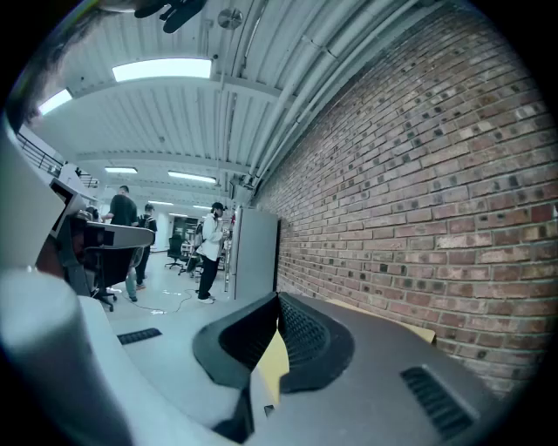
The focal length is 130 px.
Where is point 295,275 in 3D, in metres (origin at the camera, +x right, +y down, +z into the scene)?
(0.170, 0.509, 1.316)

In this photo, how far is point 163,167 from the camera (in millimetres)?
2666

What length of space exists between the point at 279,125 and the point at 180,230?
4.13m

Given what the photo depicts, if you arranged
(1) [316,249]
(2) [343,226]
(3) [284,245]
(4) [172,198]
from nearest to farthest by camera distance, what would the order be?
(2) [343,226]
(1) [316,249]
(3) [284,245]
(4) [172,198]

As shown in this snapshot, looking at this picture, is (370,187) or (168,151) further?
(168,151)

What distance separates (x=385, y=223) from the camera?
22.05 inches

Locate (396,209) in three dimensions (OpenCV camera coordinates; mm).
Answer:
(570, -85, 512)

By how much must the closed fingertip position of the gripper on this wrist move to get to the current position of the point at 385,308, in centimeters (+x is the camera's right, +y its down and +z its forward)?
(53.0, 34.8, 36.9)

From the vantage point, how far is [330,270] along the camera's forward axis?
888 mm

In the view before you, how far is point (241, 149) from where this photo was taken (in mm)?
2378

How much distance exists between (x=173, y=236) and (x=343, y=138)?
464.5 centimetres

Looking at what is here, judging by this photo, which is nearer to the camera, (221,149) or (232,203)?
(221,149)

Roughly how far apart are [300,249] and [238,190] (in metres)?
3.02

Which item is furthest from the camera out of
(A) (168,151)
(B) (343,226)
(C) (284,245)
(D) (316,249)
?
(A) (168,151)

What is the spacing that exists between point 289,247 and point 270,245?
31.4 cm

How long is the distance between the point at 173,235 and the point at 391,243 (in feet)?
15.94

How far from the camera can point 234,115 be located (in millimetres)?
1591

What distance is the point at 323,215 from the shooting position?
1.04 metres

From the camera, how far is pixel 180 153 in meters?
2.34

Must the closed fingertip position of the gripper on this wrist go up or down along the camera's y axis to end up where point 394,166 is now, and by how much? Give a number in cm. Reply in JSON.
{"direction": "up", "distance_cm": 36.4}

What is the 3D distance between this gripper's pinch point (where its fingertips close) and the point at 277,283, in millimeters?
1727

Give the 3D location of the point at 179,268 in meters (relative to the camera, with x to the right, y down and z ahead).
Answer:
(-3.223, 1.358, 3.571)

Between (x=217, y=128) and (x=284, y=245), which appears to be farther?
(x=217, y=128)

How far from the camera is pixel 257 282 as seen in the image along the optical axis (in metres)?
1.58

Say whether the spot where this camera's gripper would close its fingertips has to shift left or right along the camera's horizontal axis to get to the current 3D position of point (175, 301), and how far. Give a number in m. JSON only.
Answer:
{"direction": "left", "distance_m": 1.691}

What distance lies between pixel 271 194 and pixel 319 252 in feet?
5.57

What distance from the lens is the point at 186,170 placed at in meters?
2.91
